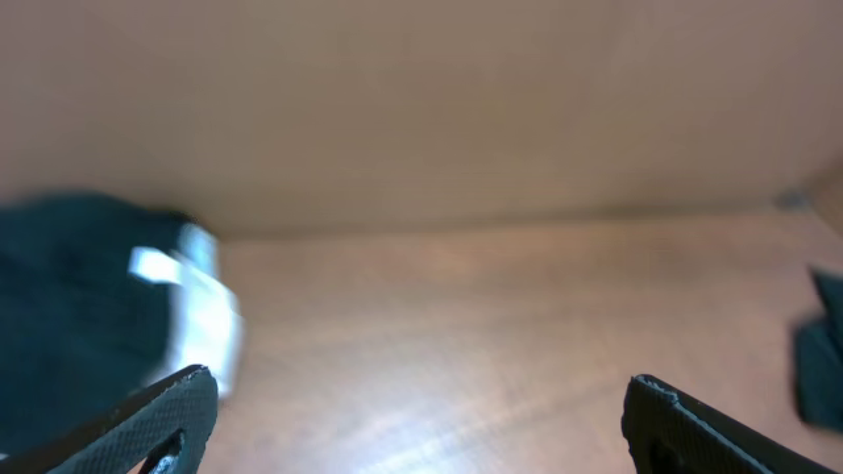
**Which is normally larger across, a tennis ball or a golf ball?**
A tennis ball

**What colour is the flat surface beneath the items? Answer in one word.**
Brown

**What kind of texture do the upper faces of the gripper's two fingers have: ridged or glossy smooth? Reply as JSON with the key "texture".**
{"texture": "ridged"}

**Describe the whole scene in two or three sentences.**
A gripper's two dark fingers reach in from the bottom corners over a brownish, slightly shiny surface, with a plain tan upright panel behind it. A dark, soft-looking item with something pale beside it is at the left, and another dark item is partly visible at the right edge. Everything beyond the gripper is blurry.

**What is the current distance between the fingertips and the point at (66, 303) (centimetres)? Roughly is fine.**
39

